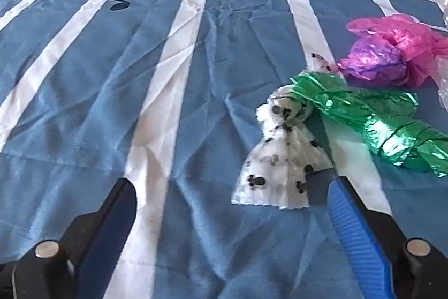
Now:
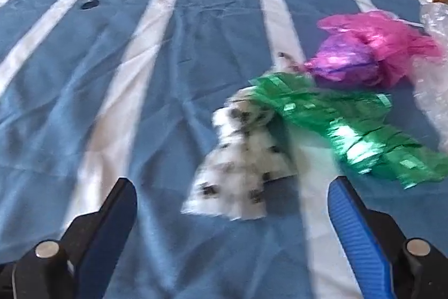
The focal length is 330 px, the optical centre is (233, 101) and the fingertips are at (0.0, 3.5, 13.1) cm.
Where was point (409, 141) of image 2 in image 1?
[437, 135]
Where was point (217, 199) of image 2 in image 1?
[264, 190]
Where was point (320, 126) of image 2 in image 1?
[356, 121]
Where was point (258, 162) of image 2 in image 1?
[300, 155]
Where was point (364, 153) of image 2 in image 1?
[397, 147]
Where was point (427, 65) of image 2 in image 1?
out of view
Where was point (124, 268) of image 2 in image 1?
[177, 258]
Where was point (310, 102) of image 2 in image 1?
[345, 99]
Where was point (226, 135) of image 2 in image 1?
[269, 130]
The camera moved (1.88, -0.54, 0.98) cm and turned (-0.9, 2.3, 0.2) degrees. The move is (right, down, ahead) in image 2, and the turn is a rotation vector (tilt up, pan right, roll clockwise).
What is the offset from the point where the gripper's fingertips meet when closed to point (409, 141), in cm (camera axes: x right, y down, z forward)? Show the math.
Match in image 1: (437, 135)
Lens distortion: too large to triangulate
Depth by eye ~ 18.1 cm
Right of the camera ~ 10.8 cm
Down from the camera ~ 2.4 cm
Offset = (right, down, depth) - fingertips = (10.8, 2.4, 18.1) - (0.0, 3.5, 13.1) = (10.8, -1.1, 5.0) cm
Between the fingers? no
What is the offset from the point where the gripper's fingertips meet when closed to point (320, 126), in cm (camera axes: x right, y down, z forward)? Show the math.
Match in image 1: (356, 121)
Lens distortion: too large to triangulate
Depth by eye ~ 20.2 cm
Right of the camera ~ 5.5 cm
Down from the camera ~ 1.5 cm
Offset = (right, down, depth) - fingertips = (5.5, 1.5, 20.2) - (0.0, 3.5, 13.1) = (5.5, -2.0, 7.1) cm
Between the fingers? no
